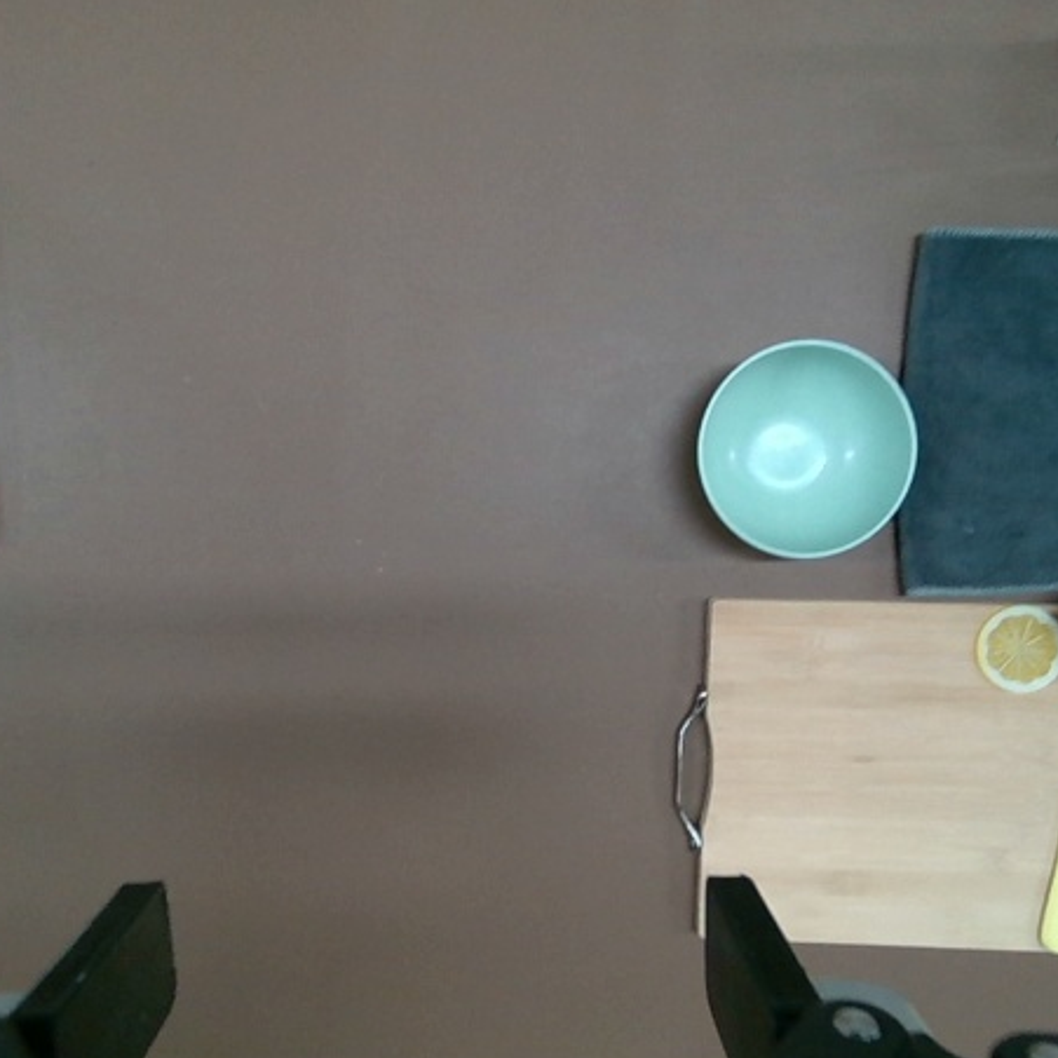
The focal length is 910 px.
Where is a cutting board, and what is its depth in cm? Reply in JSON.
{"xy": [887, 791], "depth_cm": 61.0}
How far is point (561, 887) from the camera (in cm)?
63.7
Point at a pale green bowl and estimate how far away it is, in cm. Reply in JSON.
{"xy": [810, 430], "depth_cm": 59.0}
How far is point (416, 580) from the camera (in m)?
0.63
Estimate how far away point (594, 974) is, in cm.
64.0
